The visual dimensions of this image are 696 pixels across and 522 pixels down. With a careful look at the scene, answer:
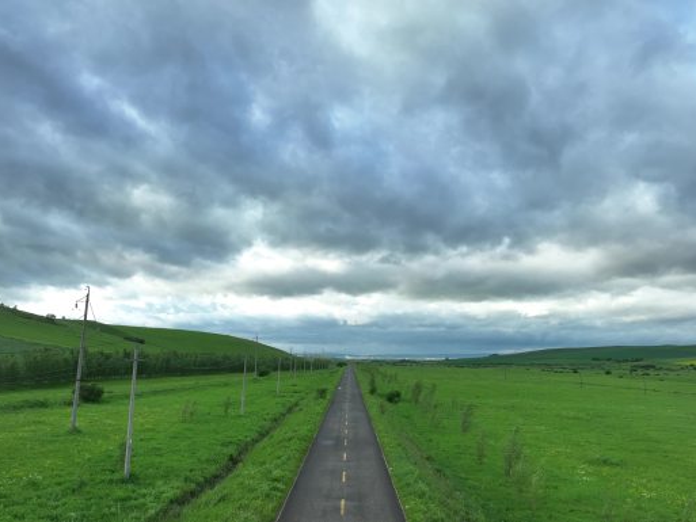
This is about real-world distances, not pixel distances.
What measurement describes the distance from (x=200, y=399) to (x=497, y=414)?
4046 centimetres

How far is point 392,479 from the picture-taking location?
28543 mm

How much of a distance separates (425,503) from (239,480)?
10.00 meters

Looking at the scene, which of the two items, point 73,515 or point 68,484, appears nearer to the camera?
point 73,515

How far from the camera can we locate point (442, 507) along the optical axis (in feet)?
77.2

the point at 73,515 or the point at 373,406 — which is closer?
the point at 73,515

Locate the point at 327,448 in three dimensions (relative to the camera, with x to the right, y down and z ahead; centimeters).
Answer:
(-147, 1359, 3798)

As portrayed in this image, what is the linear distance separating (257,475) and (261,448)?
10605 millimetres

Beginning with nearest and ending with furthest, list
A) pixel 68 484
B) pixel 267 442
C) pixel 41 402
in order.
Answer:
pixel 68 484 → pixel 267 442 → pixel 41 402

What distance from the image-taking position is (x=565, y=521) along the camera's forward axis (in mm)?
24813

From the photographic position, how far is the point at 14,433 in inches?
1655

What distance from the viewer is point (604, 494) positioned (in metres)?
29.6

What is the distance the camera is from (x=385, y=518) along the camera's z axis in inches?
864

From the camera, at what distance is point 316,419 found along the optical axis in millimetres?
53294

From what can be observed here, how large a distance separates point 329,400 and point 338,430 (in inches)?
1256

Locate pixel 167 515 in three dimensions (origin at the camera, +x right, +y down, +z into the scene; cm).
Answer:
(-785, 1112, 2285)

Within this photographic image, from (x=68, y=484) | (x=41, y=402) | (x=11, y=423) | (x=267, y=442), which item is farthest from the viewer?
(x=41, y=402)

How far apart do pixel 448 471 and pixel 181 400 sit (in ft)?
162

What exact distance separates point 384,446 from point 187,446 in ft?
45.9

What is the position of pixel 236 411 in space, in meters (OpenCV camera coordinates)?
(-12.49, 16.98, 58.99)

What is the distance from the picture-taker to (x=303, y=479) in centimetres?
2838

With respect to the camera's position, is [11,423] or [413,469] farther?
[11,423]

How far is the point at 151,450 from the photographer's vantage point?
3566 centimetres
